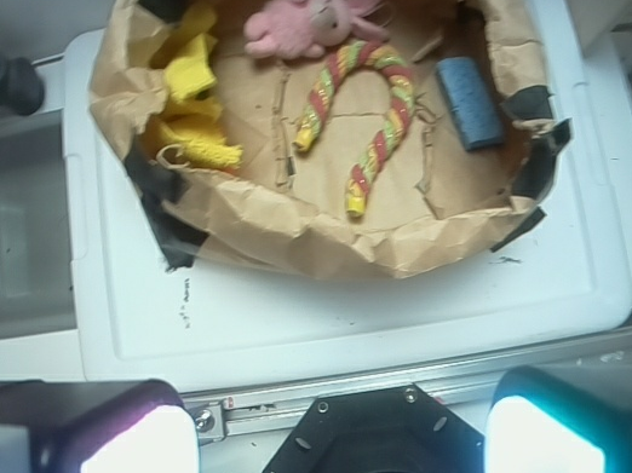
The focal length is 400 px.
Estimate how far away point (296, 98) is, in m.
0.305
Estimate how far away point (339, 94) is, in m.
0.305
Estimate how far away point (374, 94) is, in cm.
30.4
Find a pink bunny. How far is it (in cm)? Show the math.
Position in the image: (296, 24)
Endpoints: (245, 24), (363, 18)
Apparent span = sqrt((363 - 245)**2 + (24 - 18)**2) = 118 px
True span ~ 8.8 cm
Depth = focal length * true span / apparent span = 400 * 8.8 / 118 = 29.8 cm
